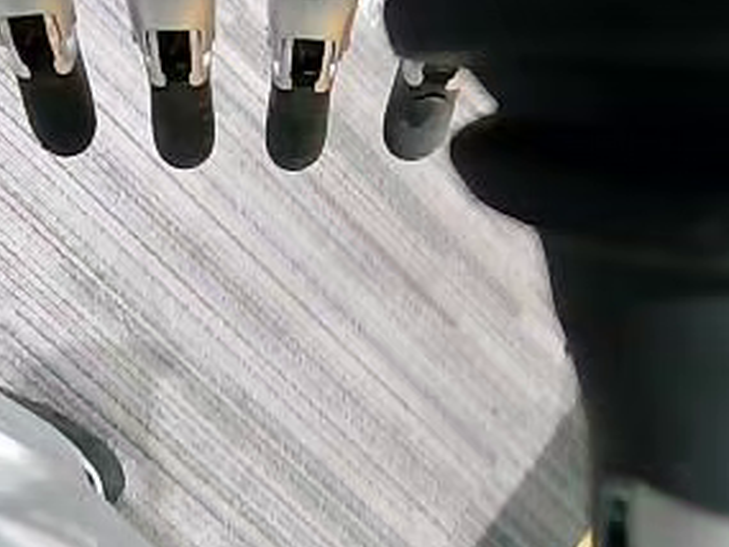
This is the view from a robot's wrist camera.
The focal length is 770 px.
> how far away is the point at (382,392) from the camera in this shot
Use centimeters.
67.6 cm
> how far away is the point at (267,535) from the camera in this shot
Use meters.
0.613 m
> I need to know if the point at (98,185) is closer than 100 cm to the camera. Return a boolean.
true
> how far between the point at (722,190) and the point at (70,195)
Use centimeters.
58.5 cm
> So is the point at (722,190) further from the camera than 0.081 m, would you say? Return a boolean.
false
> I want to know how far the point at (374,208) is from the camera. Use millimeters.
694 mm
